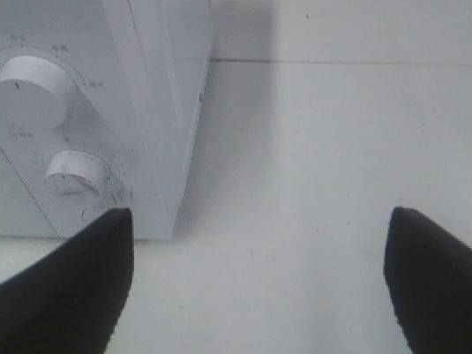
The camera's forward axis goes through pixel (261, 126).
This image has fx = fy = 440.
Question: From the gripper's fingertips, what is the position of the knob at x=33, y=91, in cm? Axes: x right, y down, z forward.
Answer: [-11.4, -4.8, 10.1]

